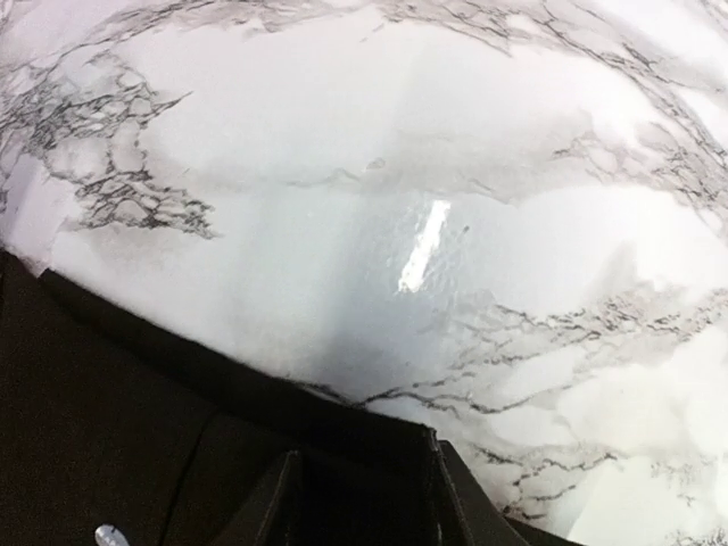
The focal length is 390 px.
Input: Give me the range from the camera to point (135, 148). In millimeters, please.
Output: It's roughly 127 millimeters from the lens.
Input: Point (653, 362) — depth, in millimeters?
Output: Roughly 102 millimeters from the viewpoint.
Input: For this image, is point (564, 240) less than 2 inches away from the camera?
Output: No.
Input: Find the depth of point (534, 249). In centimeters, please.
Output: The depth is 11.0 centimeters.
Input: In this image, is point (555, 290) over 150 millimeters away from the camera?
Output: No.
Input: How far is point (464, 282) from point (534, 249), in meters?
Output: I'd say 0.024 meters.
